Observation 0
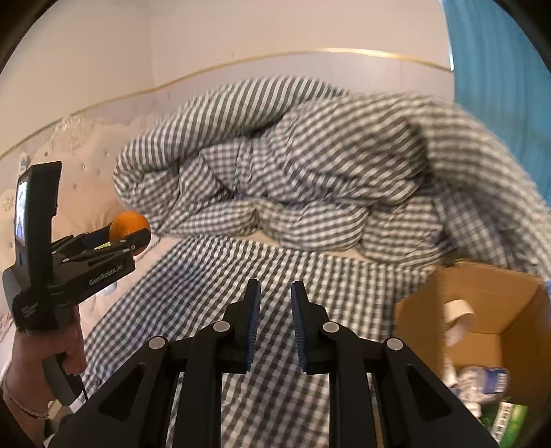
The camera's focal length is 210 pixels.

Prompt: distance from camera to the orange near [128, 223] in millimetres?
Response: approx. 199 mm

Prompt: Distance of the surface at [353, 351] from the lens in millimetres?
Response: approx. 63 mm

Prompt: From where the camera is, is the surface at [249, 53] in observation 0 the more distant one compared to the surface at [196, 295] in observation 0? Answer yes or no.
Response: yes

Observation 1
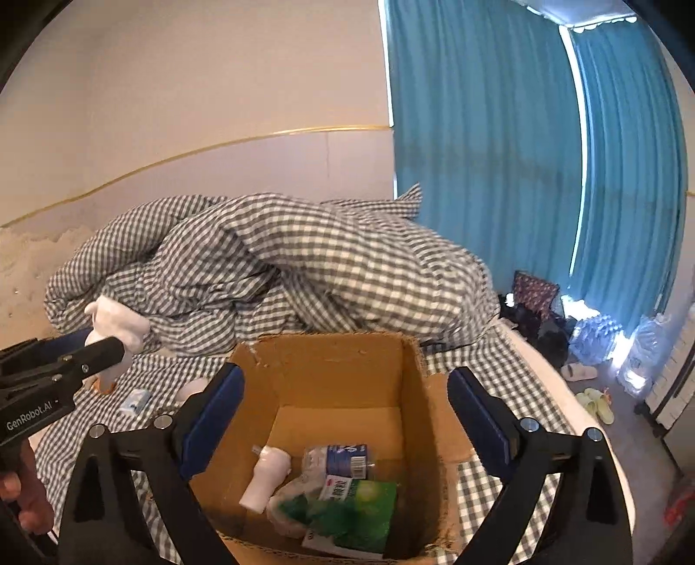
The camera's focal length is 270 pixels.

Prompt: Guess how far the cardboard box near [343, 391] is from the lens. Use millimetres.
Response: approx. 405 mm

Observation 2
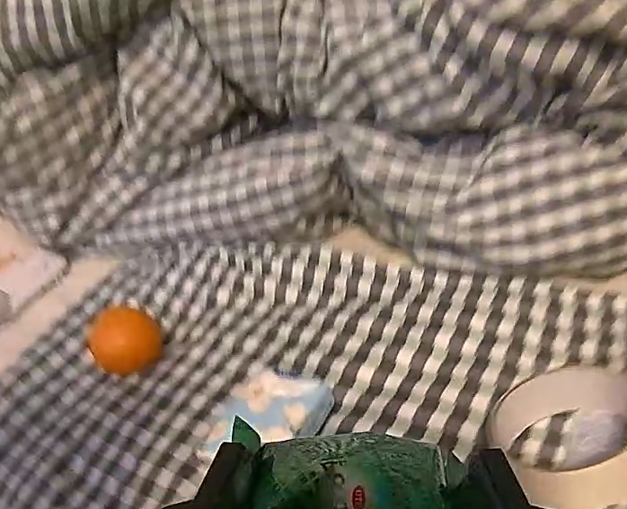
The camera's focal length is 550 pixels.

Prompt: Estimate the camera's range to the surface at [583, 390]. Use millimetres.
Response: approx. 274 mm

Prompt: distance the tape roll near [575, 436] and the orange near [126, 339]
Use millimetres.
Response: approx. 310 mm

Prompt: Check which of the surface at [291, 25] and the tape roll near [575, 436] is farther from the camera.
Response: the surface at [291, 25]

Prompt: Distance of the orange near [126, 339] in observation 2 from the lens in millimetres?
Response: approx. 391 mm

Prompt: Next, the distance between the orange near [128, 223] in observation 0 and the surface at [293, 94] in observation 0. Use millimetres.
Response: approx. 437 mm

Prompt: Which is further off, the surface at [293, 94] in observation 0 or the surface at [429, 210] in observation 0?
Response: the surface at [293, 94] in observation 0

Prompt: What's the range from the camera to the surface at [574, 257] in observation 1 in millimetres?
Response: approx. 1589 mm

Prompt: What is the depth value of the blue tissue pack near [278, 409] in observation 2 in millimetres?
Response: approx. 308 mm

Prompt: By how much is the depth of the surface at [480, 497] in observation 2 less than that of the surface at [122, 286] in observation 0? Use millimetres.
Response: 331 mm

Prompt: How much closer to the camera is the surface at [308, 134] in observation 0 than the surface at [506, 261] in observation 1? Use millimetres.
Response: 1251 mm

